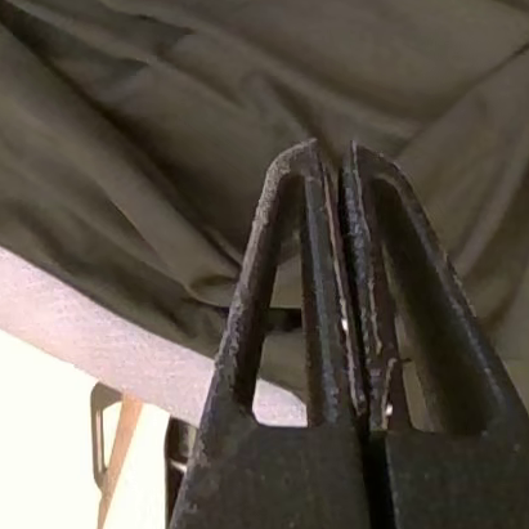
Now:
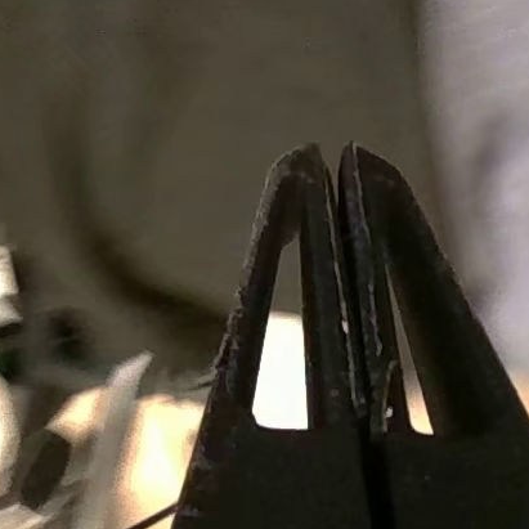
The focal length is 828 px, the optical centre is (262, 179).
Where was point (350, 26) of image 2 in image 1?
out of view
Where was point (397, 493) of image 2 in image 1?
on the gripper
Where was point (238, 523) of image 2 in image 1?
on the gripper
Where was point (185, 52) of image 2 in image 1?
out of view
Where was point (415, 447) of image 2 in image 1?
on the gripper
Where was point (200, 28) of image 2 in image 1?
out of view
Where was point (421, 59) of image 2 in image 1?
out of view
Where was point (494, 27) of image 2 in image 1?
out of view
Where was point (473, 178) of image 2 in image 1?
out of view
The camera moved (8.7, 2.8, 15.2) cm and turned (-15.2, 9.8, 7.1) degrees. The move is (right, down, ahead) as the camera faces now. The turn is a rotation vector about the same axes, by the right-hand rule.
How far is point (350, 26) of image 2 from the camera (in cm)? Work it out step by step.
Match in image 1: out of view, so can't triangulate
Depth by eye ≈ 19.4 cm
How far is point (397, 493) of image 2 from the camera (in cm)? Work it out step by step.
Match in image 1: it moves with the camera, so can't triangulate
Depth by eye ≈ 7.2 cm
